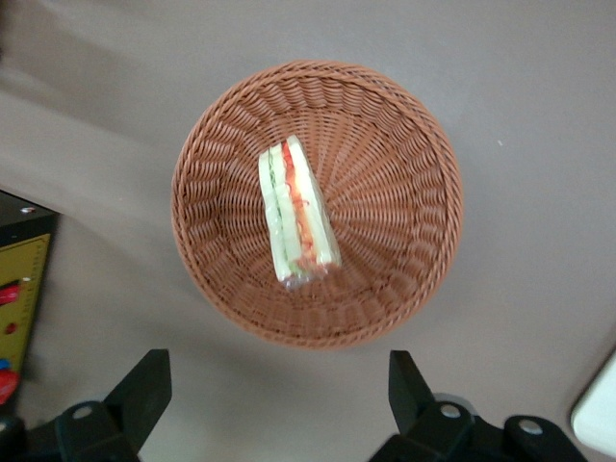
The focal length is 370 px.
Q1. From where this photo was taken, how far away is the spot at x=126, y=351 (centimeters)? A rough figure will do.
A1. The camera sees the spot at x=126, y=351 at a depth of 48 cm.

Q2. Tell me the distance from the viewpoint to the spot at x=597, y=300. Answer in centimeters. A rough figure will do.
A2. The distance from the camera to the spot at x=597, y=300 is 43 cm.

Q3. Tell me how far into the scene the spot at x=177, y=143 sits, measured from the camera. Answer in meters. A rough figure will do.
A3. From the lens, the spot at x=177, y=143 is about 0.42 m away.

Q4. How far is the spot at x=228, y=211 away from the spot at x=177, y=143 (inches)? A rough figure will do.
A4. The direct distance between the spot at x=228, y=211 and the spot at x=177, y=143 works out to 4 in.

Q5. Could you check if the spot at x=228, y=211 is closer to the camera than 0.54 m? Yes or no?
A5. Yes

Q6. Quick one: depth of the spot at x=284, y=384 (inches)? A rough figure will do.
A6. The depth of the spot at x=284, y=384 is 19 in.

